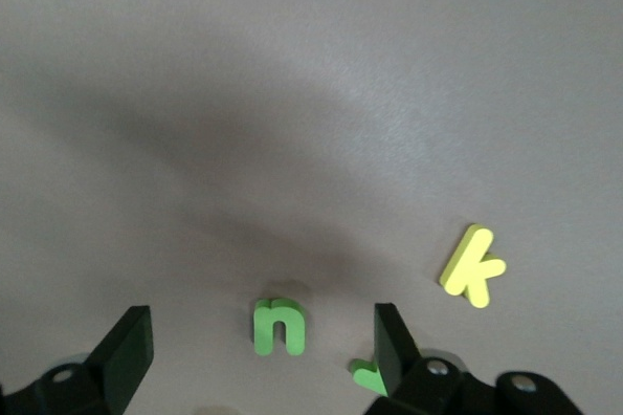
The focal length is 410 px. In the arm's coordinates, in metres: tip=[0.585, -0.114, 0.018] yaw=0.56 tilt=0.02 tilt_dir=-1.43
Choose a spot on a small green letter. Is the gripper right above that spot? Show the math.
Small green letter: at (284, 310)
Spot straight below the gripper: (266, 287)
Error right in the picture ~ 0.008 m
Error up in the picture ~ -0.008 m
Picture right, in the arm's axes = (cos(yaw), sin(yaw)) = (cos(0.56), sin(0.56)) = (0.847, 0.531)
Picture up, in the arm's axes = (-sin(yaw), cos(yaw)) = (-0.531, 0.847)
Move = error right * picture right + error up * picture up = 0.008 * (0.847, 0.531) + (-0.008) * (-0.531, 0.847) = (0.011, -0.003) m
Goal = tip + move = (0.585, -0.114) + (0.011, -0.003) = (0.596, -0.117) m
Length of the move = sqrt(0.011**2 + (-0.003)**2) = 0.011 m
Lined up (within 0.02 m)? 0.011 < 0.02, so yes
